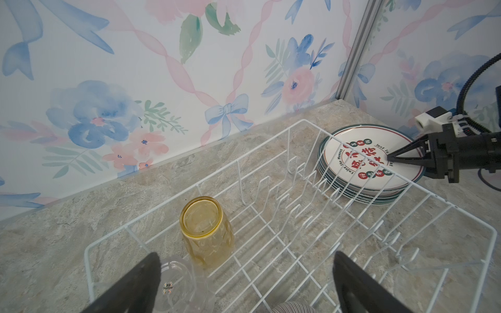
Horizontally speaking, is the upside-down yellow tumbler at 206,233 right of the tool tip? No.
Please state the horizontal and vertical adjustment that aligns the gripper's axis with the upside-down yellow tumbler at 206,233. Left 2.0 inches and down 4.0 inches.
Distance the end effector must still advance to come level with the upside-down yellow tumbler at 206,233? 4.4 inches.
